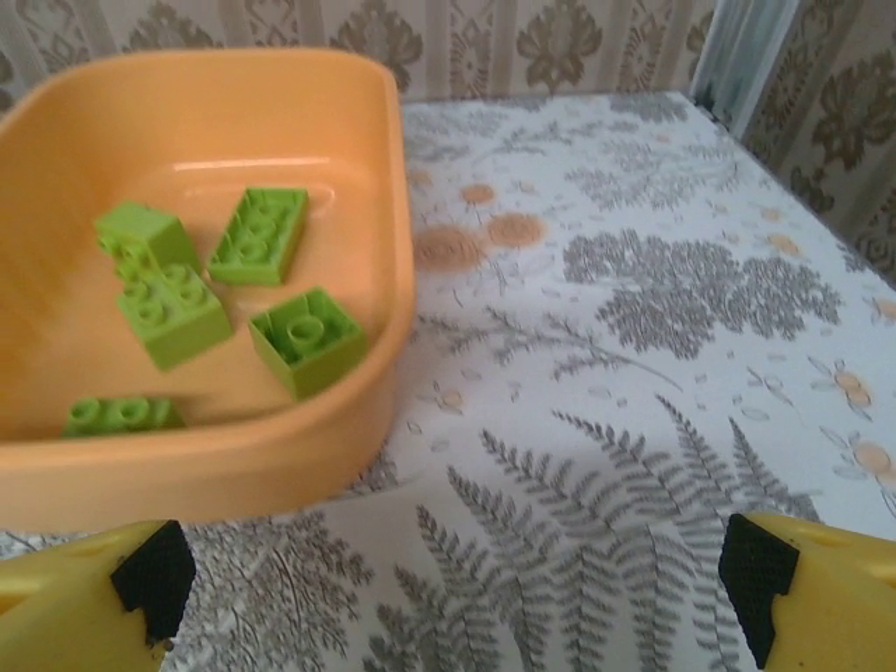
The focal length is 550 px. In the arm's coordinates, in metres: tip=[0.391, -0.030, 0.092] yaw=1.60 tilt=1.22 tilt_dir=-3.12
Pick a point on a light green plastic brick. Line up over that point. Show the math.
Light green plastic brick: at (94, 416)
Going straight down, the gripper lands at: (453, 668)
Gap right in the image ≈ -0.115 m
Gap up in the image ≈ 0.065 m
Image right, in the arm's axes = (cos(yaw), sin(yaw)) = (cos(1.60), sin(1.60)) = (-0.029, 1.000)
Image up, in the arm's axes = (-sin(yaw), cos(yaw)) = (-1.000, -0.029)
Move = gap right · image right + gap up · image up = -0.115 · (-0.029, 1.000) + 0.065 · (-1.000, -0.029) = (-0.062, -0.117) m
Target = tip + move = (0.391, -0.030) + (-0.062, -0.117) = (0.329, -0.147) m
Distance to move = √((-0.062)² + (-0.117)²) = 0.132 m
Lined up already (within 0.02 m)? 0.132 ≥ 0.02, so no
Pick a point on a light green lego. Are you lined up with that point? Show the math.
Light green lego: at (175, 315)
Going straight down, the gripper lands at: (453, 668)
Gap right in the image ≈ -0.106 m
Gap up in the image ≈ 0.114 m
Image right, in the arm's axes = (cos(yaw), sin(yaw)) = (cos(1.60), sin(1.60)) = (-0.029, 1.000)
Image up, in the arm's axes = (-sin(yaw), cos(yaw)) = (-1.000, -0.029)
Move = gap right · image right + gap up · image up = -0.106 · (-0.029, 1.000) + 0.114 · (-1.000, -0.029) = (-0.111, -0.109) m
Target = tip + move = (0.391, -0.030) + (-0.111, -0.109) = (0.280, -0.139) m
Distance to move = √((-0.111)² + (-0.109)²) = 0.156 m
Lined up (within 0.02 m)? 0.156 ≥ 0.02, so no
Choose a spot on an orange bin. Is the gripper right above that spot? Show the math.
Orange bin: at (172, 132)
Going straight down, the gripper lands at: (453, 668)
Gap right in the image ≈ -0.149 m
Gap up in the image ≈ 0.245 m
Image right, in the arm's axes = (cos(yaw), sin(yaw)) = (cos(1.60), sin(1.60)) = (-0.029, 1.000)
Image up, in the arm's axes = (-sin(yaw), cos(yaw)) = (-1.000, -0.029)
Move = gap right · image right + gap up · image up = -0.149 · (-0.029, 1.000) + 0.245 · (-1.000, -0.029) = (-0.241, -0.156) m
Target = tip + move = (0.391, -0.030) + (-0.241, -0.156) = (0.150, -0.186) m
Distance to move = √((-0.241)² + (-0.156)²) = 0.287 m
Lined up (within 0.02 m)? 0.287 ≥ 0.02, so no
